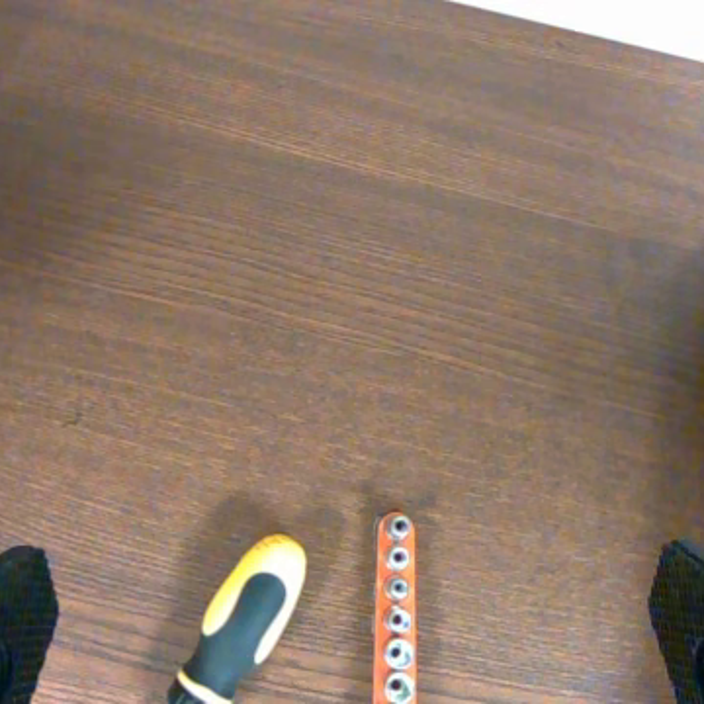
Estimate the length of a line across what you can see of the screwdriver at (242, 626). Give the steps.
Actual span ≈ 3.0 cm
Endpoints: (207, 609), (275, 643)
Apparent span = √((275 − 207)² + (643 − 609)²) = 76 px
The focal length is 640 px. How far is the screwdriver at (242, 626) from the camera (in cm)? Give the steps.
Distance = focal length × actual span / apparent span = 640 × 3.0 / 76 = 25.3 cm
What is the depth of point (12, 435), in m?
0.290
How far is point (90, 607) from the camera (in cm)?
26.7
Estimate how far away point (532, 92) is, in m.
0.395
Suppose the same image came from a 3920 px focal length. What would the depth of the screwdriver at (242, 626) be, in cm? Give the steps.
Distance = focal length × actual span / apparent span = 3920 × 3.0 / 76 = 154.7 cm
